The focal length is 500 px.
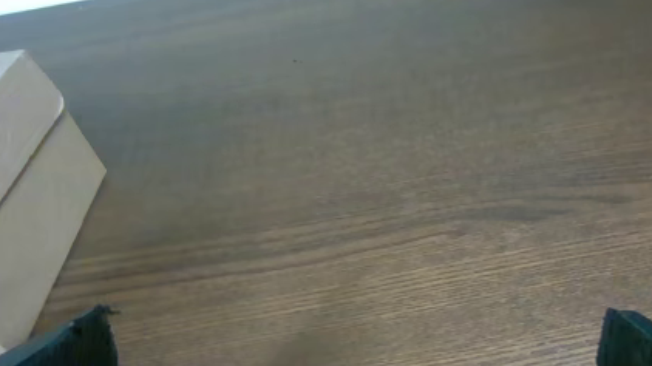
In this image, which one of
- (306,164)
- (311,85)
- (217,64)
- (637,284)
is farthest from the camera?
(217,64)

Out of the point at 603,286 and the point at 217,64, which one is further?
the point at 217,64

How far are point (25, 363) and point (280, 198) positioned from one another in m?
0.243

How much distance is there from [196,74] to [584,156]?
31.1cm

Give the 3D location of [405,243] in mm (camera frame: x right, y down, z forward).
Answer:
(45, 33, 278)

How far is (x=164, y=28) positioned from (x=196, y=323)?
33.9 cm

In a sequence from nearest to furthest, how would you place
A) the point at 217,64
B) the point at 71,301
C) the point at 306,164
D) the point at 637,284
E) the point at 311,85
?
the point at 637,284 → the point at 71,301 → the point at 306,164 → the point at 311,85 → the point at 217,64

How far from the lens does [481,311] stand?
24.4 cm

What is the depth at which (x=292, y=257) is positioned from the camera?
286 mm

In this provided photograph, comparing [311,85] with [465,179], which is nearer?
[465,179]

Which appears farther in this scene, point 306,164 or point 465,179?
point 306,164

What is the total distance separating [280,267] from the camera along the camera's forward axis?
281 millimetres

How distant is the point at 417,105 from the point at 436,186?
3.16 inches

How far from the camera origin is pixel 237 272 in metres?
0.284

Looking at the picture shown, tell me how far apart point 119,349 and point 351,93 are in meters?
0.228

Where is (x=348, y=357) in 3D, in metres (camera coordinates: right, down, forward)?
(0.011, 0.082, 0.240)

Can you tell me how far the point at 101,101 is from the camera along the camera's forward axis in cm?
42.7

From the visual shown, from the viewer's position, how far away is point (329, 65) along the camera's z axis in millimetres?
411

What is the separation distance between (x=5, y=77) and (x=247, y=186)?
0.470 ft

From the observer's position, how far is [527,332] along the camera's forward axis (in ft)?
0.764

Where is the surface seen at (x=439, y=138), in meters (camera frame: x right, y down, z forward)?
(0.077, -0.030, 0.332)

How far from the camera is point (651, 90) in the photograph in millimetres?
332

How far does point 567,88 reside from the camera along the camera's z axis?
1.134ft
